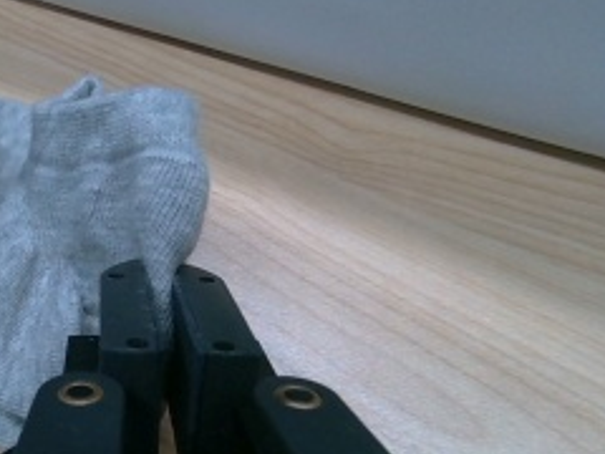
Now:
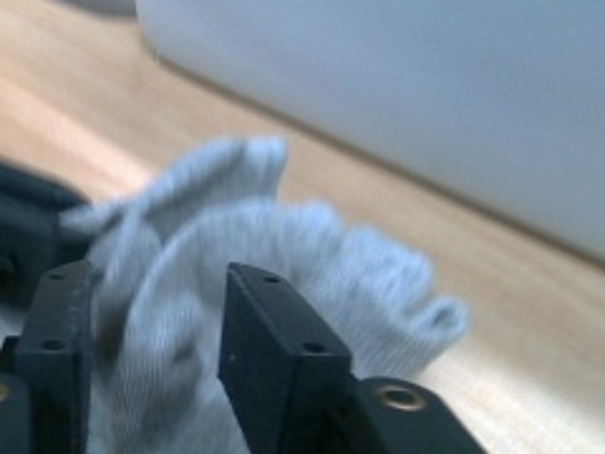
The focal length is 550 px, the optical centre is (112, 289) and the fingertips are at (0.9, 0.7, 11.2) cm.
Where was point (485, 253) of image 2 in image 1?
[247, 95]
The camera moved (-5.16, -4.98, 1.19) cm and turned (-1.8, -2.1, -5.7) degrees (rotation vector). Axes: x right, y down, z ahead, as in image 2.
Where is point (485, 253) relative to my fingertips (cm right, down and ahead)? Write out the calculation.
Same point in image 1: (247, 95)
Lens distortion: small
With the camera's turn undone = (247, 95) rotated by (1.8, 2.1, 5.7) degrees = (290, 89)
Disparity in x = 290 − 485 = -195 px
Pixels from centre = 290 − 112 = 178 px
Depth = (focal length × move right − pixels from centre × move ahead) / disparity = (550 × (-5.16) − 178 × 1.19) / (-195) = (-2838 − 211.82) / (-195) = -3049.82 / (-195) = 15.6 cm
Right of the camera = (x − centre x) × depth / focal length = (485 − 112) × 15.6 / 550 = 10.6 cm
Down from the camera = (y − centre y) × depth / focal length = (253 − 289) × 15.6 / 550 = -1.0 cm
From the fingertips = (right, down, depth) − fingertips = (10.6, -1.0, 15.6) − (0.9, 0.7, 11.2) = (9.7, -1.7, 4.4) cm
Would the fingertips close on that exact spot? no
